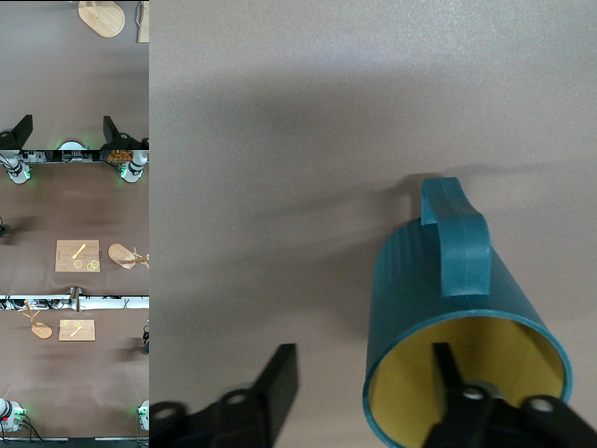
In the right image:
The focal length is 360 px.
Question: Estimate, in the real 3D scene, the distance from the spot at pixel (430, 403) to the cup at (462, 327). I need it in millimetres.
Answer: approx 48 mm

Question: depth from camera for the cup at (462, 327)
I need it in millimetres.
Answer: Maybe 203 mm.

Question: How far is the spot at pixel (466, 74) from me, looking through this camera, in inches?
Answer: That's 6.8 in.

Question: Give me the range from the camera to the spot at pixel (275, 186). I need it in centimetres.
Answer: It's about 19.9 cm away.

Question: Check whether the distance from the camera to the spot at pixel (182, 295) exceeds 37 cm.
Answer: no

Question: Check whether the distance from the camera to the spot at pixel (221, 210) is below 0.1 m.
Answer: no

